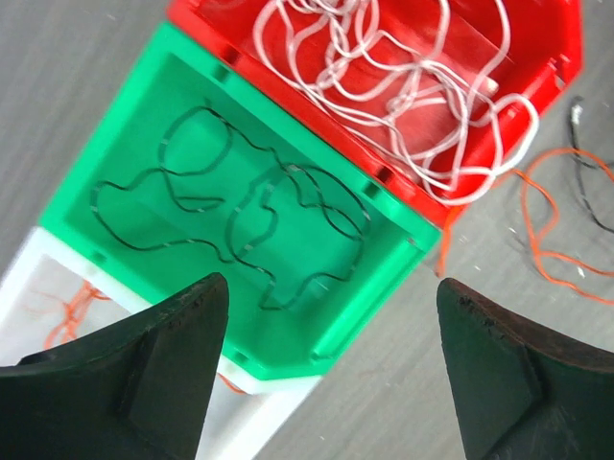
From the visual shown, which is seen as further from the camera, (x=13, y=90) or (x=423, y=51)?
(x=13, y=90)

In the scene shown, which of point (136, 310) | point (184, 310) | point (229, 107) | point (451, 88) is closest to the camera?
point (184, 310)

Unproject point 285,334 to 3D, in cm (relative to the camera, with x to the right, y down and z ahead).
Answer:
(-1.3, 6.6, 26.1)

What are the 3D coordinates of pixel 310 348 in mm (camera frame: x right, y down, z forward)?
(3, 73, 257)

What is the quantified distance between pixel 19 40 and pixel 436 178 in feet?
0.91

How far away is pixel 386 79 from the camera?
9.90 inches

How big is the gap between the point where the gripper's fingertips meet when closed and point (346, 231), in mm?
132

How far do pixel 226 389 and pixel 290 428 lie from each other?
0.06m

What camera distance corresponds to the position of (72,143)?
28.9 centimetres

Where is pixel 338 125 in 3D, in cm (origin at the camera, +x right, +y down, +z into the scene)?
(1.5, -4.9, 19.3)

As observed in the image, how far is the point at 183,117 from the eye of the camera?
10.25 inches

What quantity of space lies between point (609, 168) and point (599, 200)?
0.87 inches

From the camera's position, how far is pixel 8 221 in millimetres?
305

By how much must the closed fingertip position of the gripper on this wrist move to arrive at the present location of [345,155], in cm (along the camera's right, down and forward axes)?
(1.0, -5.4, 4.5)

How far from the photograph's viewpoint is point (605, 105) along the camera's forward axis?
249mm

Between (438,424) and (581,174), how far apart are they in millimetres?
206

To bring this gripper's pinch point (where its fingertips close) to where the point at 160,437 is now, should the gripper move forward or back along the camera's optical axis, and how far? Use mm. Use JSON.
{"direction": "back", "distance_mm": 54}

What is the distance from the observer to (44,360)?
76 millimetres

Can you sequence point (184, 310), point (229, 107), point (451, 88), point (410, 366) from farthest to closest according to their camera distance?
point (410, 366) > point (229, 107) > point (451, 88) > point (184, 310)

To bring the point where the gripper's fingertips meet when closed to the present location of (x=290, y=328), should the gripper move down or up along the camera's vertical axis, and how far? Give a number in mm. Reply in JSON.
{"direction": "down", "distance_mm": 45}

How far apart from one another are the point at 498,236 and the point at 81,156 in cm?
25.1

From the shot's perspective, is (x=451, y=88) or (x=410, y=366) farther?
(x=410, y=366)

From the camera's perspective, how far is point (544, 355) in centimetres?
7.3

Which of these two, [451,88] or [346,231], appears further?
[346,231]

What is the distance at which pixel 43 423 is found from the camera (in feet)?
0.20

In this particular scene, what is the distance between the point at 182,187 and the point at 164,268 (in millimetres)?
67

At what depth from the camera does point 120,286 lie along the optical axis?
220 mm
